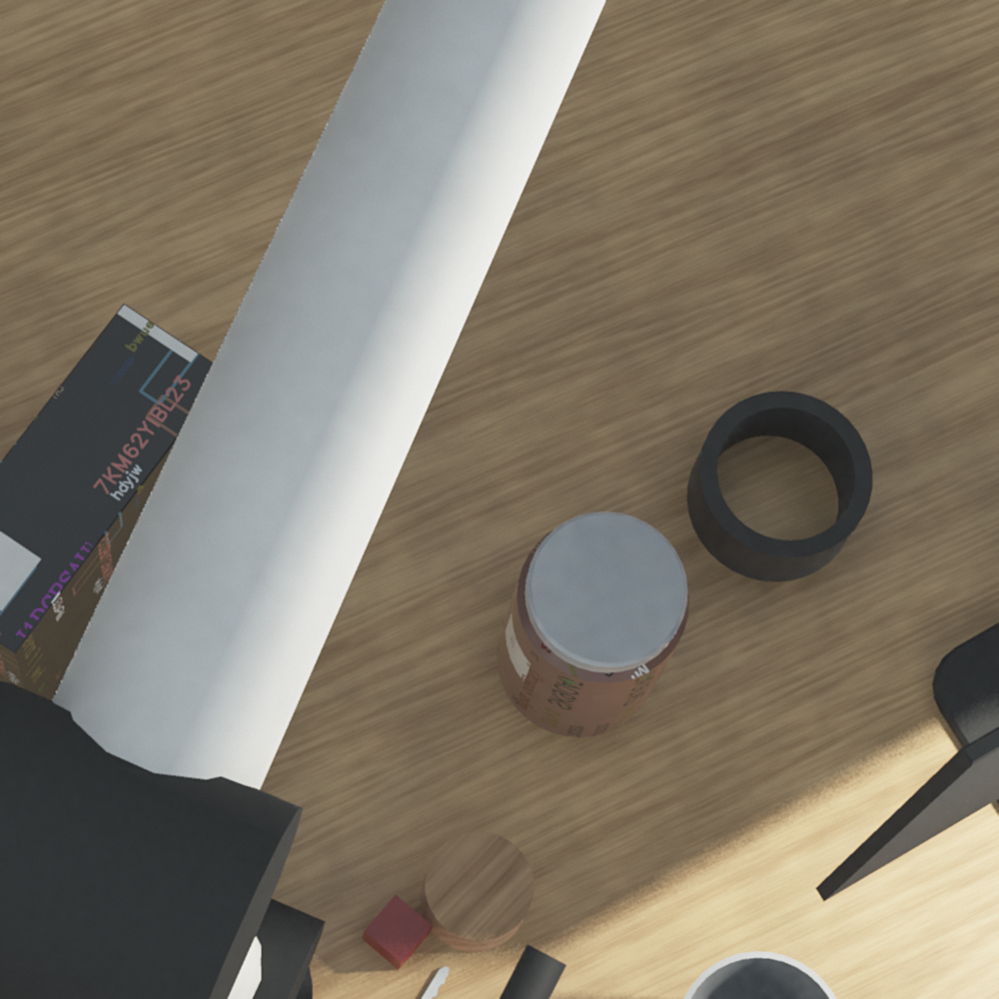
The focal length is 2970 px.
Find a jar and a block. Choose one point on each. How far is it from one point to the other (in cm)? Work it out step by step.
Jar: at (591, 623), depth ≈ 147.9 cm
Block: at (397, 932), depth ≈ 154.6 cm
Difference across the image ≈ 19.1 cm
Depth difference = 154.6 - 147.9 = 6.7 cm
Straight-line distance = √(difference across the image² + depth difference²) = √(19.1² + 6.7²) = 20.2 cm
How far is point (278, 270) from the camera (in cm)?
98.7
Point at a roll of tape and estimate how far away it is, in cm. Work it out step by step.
Location: (804, 430)
Opposite edges: (725, 565), (831, 407)
Apparent size = √((831 - 725)² + (565 - 407)²) = 190 px
Actual size ≈ 10.4 cm
Depth = focal length · actual size / apparent size = 2970 · 10.4 / 190 = 162.6 cm
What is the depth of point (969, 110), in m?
1.75
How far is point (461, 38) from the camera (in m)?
1.02
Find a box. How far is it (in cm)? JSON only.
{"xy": [85, 490], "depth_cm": 139.8}
